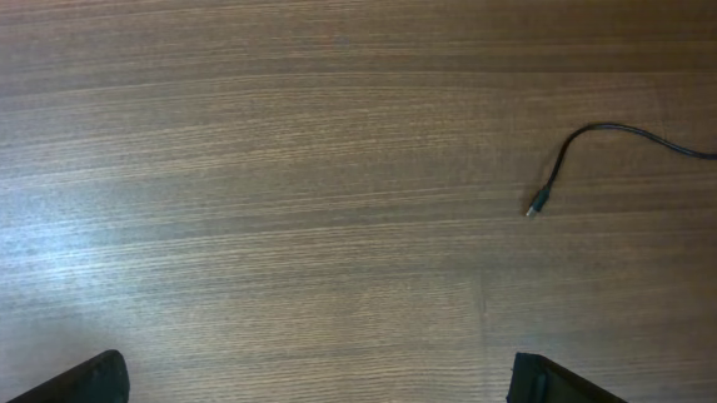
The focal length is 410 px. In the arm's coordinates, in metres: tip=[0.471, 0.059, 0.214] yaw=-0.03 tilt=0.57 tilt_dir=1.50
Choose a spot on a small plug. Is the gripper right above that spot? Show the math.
Small plug: pixel (542, 195)
Spot straight below the gripper: (319, 310)
Gap right in the picture ≈ 0.176 m
Gap up in the picture ≈ 0.090 m
Picture right, in the arm's axes = (cos(yaw), sin(yaw)) = (cos(-0.03), sin(-0.03)) = (1.000, -0.030)
Picture up, in the arm's axes = (-sin(yaw), cos(yaw)) = (0.030, 1.000)
Move = gap right × picture right + gap up × picture up = 0.176 × (1.000, -0.030) + 0.090 × (0.030, 1.000) = (0.179, 0.085) m
Target = tip + move = (0.471, 0.059) + (0.179, 0.085) = (0.650, 0.144) m
Length of the move = √(0.179² + 0.085²) = 0.198 m
Lined up (within 0.02 m)? 0.198 ≥ 0.02, so no
